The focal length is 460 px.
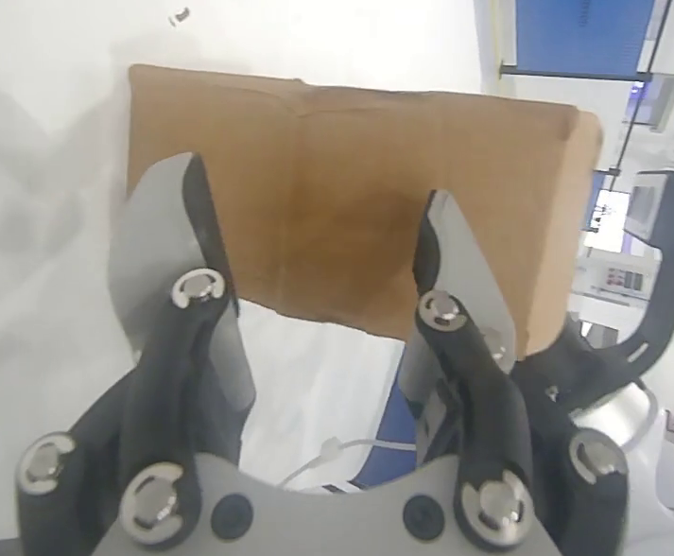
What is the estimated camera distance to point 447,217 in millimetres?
119

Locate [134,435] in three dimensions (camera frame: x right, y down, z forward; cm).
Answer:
(-3.1, 2.4, 7.3)

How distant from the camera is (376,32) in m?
0.337

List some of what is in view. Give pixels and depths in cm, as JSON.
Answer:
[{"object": "carton", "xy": [354, 159], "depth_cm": 13.8}]

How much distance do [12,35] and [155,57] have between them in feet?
0.183

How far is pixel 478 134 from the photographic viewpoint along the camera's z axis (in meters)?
0.127

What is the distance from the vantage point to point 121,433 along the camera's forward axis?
0.244ft

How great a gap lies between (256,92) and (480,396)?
116mm

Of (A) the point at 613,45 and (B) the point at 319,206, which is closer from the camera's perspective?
(B) the point at 319,206

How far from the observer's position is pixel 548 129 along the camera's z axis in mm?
123

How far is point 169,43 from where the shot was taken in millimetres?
177

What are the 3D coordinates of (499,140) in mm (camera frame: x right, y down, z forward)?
(47, -39, 126)

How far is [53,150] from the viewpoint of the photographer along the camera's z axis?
14.9 cm

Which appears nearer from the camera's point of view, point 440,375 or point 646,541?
point 440,375

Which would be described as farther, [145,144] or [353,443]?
[353,443]

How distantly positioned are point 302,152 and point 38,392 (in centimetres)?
13.4

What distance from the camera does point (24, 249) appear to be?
0.151 m

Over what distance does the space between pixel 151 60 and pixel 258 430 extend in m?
0.251
